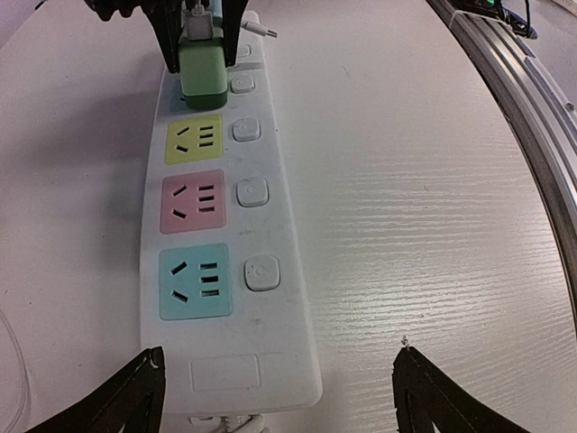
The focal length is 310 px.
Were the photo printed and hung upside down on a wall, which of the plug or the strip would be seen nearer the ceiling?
the strip
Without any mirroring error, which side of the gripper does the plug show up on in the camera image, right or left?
left
